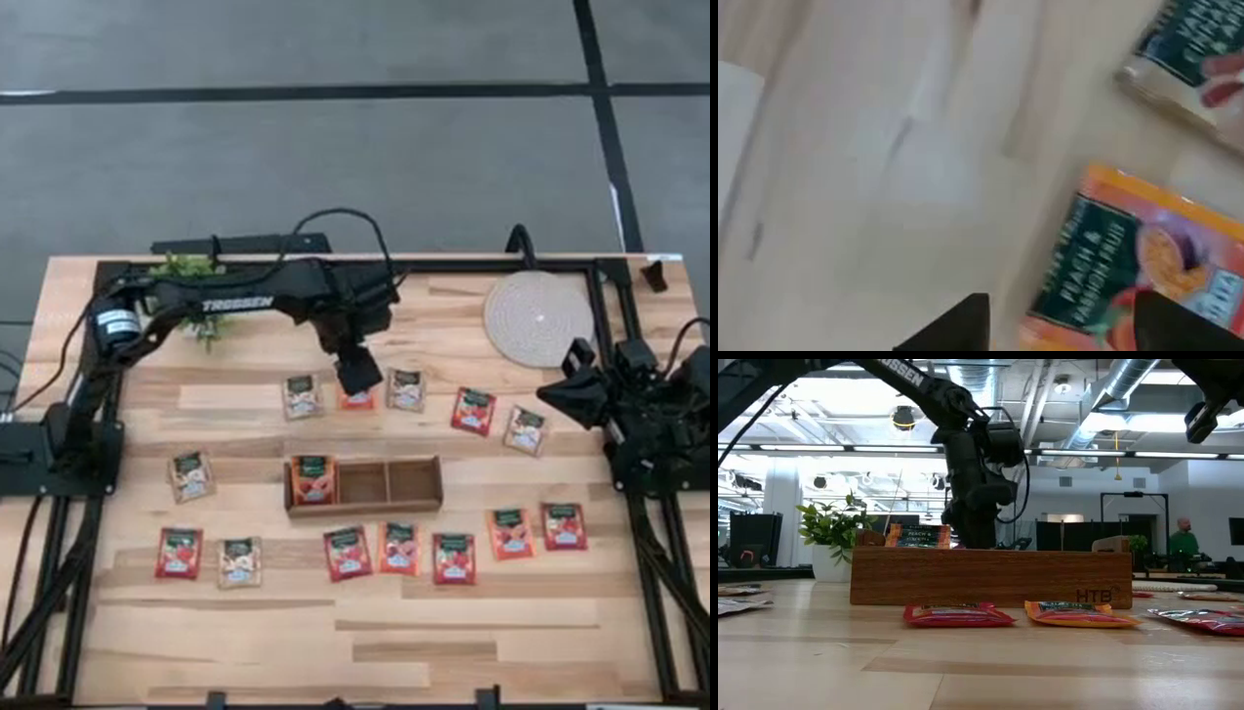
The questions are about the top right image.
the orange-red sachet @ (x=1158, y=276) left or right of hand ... right
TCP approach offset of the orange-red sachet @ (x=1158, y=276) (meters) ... 0.04
